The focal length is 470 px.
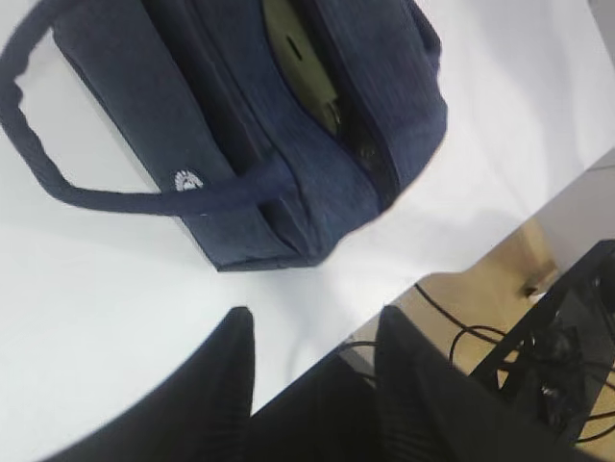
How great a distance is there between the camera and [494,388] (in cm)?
57.4

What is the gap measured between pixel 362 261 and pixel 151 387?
21.3 centimetres

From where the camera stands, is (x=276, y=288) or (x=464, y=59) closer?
(x=276, y=288)

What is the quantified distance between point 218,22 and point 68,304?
219 millimetres

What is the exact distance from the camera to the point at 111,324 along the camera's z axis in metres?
0.33

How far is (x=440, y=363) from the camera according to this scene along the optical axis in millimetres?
89

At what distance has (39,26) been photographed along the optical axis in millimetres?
317

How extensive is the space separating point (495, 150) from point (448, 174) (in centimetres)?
9.1

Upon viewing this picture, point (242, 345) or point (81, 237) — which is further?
point (81, 237)

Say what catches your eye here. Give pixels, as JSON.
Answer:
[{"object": "tan floor", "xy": [500, 280]}]

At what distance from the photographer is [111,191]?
33.5 centimetres

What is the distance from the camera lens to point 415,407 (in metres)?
0.09

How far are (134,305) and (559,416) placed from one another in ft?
1.62

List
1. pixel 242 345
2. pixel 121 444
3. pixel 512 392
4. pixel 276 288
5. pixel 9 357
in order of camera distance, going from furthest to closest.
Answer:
pixel 512 392
pixel 276 288
pixel 9 357
pixel 242 345
pixel 121 444

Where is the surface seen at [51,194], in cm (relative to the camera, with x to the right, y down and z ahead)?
(-16.7, -1.3, 31.0)

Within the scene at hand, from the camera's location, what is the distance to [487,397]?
3.08 inches

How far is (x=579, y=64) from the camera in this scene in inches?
27.30

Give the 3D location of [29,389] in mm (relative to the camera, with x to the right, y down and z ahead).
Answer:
(-177, 110, 303)
